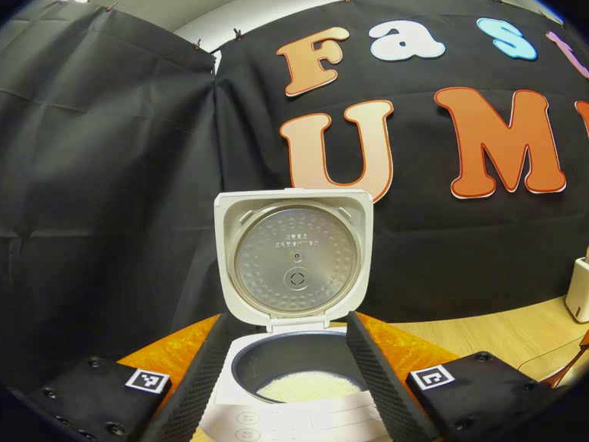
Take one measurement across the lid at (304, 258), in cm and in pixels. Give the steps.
True size ≈ 23.9 cm
Edges: (219, 263), (370, 255)
Size in the image = √((370 − 219)² + (263 − 255)²) = 151 px
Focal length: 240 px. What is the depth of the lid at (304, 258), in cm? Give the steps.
Distance from the camera = focal length × true size ÷ size in the image = 240 × 23.9 ÷ 151 = 38.0 cm
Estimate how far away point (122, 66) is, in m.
0.60
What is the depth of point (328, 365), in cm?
34.3
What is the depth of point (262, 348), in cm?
32.3
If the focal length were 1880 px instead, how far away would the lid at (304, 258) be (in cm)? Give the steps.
Distance from the camera = focal length × true size ÷ size in the image = 1880 × 23.9 ÷ 151 = 297.6 cm
